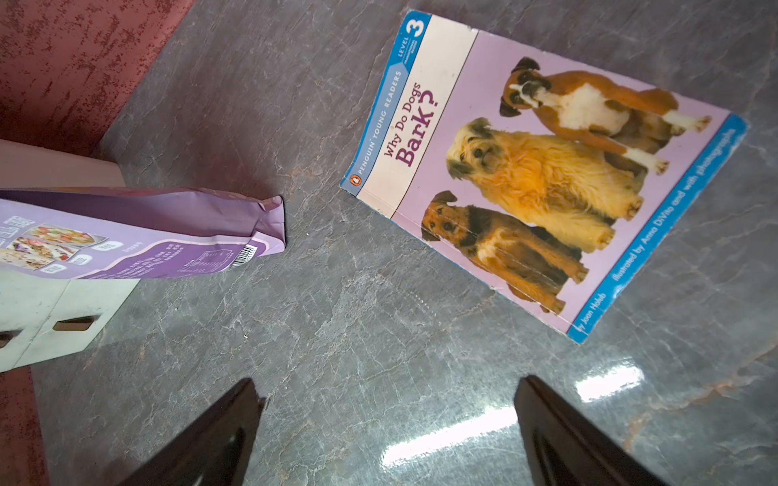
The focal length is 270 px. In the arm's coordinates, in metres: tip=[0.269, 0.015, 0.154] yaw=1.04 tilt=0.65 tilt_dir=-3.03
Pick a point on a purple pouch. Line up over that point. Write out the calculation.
Purple pouch: pixel (71, 231)
Going straight down, the gripper lands at: (458, 311)
Offset right in the image: about -0.206 m
Offset up in the image: about 0.055 m
Image right, in the arm's axes = (cos(yaw), sin(yaw)) = (cos(1.04), sin(1.04)) = (0.506, 0.862)
Image up, in the arm's axes = (-sin(yaw), cos(yaw)) = (-0.862, 0.506)
Move = offset right * image right + offset up * image up = -0.206 * (0.506, 0.862) + 0.055 * (-0.862, 0.506) = (-0.152, -0.150) m
Goal = tip + move = (0.269, 0.015) + (-0.152, -0.150) = (0.117, -0.135) m
Length of the move = sqrt((-0.152)^2 + (-0.150)^2) = 0.214 m
Lined up already (within 0.02 m)? 0.214 >= 0.02, so no
